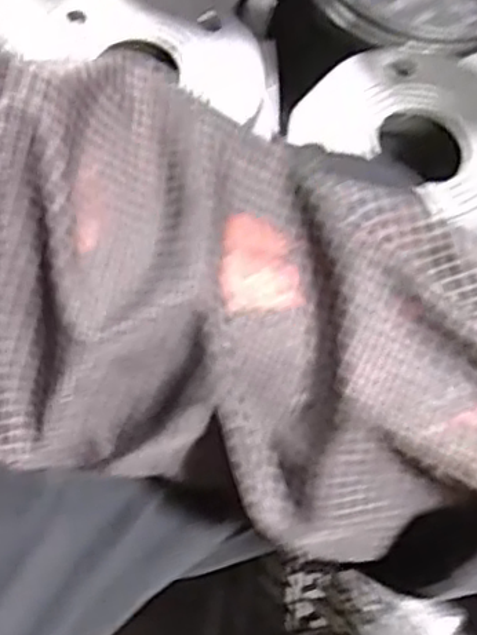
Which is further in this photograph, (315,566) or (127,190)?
(315,566)

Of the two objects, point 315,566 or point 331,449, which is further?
point 315,566

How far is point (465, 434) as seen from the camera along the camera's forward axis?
20.0 cm

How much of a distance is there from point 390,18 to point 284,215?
474 mm

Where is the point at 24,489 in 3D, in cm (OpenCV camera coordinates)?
(-7.0, 5.6, 26.9)

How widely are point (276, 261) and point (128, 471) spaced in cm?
8.1

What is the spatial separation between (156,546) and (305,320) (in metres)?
0.111

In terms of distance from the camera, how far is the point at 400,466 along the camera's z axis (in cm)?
21.5

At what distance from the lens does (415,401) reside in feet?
0.669

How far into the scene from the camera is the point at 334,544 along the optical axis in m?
0.234

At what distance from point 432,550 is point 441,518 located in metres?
0.011

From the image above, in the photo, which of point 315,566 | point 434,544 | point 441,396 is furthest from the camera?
point 315,566

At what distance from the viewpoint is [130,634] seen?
0.628 metres

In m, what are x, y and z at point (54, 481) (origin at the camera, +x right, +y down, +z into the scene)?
(-0.060, 0.053, 0.271)

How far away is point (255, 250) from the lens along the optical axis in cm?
22.2

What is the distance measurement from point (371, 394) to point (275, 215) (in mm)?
53

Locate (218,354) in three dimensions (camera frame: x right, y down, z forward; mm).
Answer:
(-5, 9, 206)

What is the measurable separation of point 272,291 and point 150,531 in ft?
0.344

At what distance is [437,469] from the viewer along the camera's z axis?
204 millimetres

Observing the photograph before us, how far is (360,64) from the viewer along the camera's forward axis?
25.02 inches

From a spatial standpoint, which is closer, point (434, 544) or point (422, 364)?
point (422, 364)

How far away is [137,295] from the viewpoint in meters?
0.205

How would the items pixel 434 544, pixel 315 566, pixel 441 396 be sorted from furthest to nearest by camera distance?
pixel 315 566, pixel 434 544, pixel 441 396
